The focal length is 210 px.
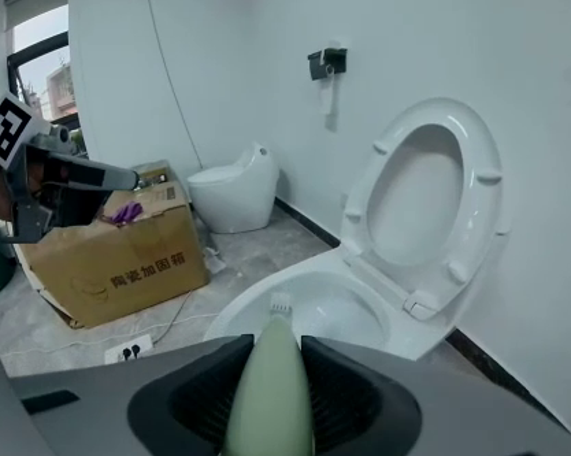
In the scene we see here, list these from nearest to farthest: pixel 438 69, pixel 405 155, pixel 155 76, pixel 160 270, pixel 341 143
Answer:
pixel 405 155 → pixel 438 69 → pixel 160 270 → pixel 341 143 → pixel 155 76

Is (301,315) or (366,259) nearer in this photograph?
(366,259)

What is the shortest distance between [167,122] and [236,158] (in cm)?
69.5

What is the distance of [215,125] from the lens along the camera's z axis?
1.709 meters

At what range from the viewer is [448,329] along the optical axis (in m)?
0.364

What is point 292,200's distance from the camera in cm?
167.4

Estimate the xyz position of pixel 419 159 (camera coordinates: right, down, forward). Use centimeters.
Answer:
(31.5, -16.3, 42.9)

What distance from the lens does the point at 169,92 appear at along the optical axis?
1431 mm

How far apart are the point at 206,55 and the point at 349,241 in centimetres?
193.9

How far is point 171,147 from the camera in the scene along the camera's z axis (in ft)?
5.326

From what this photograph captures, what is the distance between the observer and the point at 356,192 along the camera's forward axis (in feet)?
1.758

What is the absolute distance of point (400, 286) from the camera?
0.438 m

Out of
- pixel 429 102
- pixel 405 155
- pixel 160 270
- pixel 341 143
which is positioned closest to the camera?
pixel 429 102

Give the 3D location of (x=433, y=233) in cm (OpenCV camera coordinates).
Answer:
(33.3, 1.0, 41.0)

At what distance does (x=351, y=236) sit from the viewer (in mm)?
569

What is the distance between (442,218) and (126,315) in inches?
51.02

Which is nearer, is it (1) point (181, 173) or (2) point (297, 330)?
(2) point (297, 330)

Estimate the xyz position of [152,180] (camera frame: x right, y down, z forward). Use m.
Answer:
(-0.850, -0.315, 1.178)

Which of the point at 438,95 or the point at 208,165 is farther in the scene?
the point at 208,165

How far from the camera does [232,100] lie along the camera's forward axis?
5.487 ft

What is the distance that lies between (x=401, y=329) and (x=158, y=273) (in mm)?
966

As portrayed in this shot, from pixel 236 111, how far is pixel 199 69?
1.625ft

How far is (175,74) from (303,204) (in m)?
1.537
